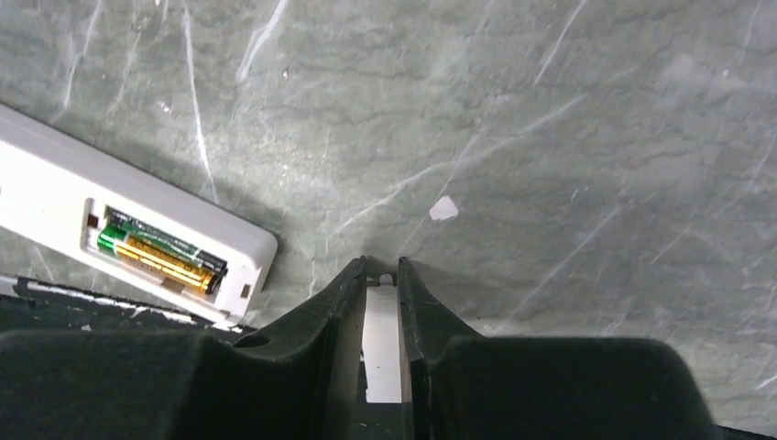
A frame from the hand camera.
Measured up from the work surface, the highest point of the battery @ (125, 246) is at 0.019 meters.
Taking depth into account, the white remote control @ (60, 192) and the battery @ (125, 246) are 0.026 meters apart.
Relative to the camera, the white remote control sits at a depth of 0.131 meters.
